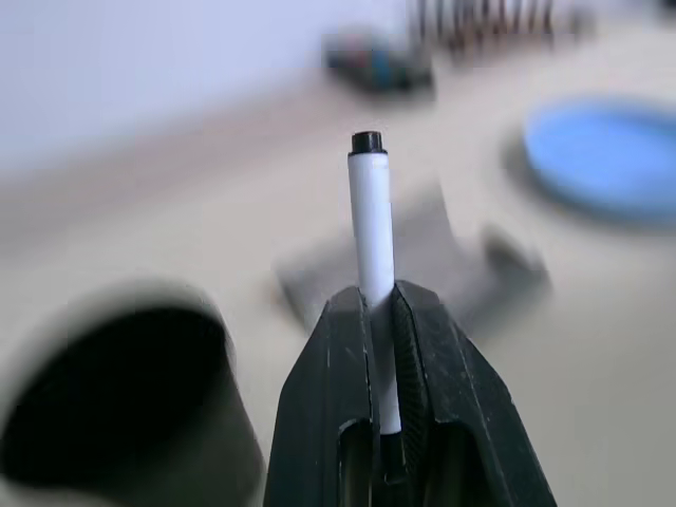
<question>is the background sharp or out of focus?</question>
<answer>The background is heavily out of focus.</answer>
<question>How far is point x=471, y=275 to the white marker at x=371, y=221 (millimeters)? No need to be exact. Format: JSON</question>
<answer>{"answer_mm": 240}</answer>
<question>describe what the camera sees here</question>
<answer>A black gripper holds a white marker with a black end upright above a pale surface, with a dark-mouthed cup-like container, a gray cloth-like item and a round blue object blurred behind it.</answer>
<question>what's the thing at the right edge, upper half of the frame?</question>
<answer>It's a round blue object that looks like a plate or lid.</answer>
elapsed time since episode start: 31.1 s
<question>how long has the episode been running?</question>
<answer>It has been running for 31.1 s.</answer>
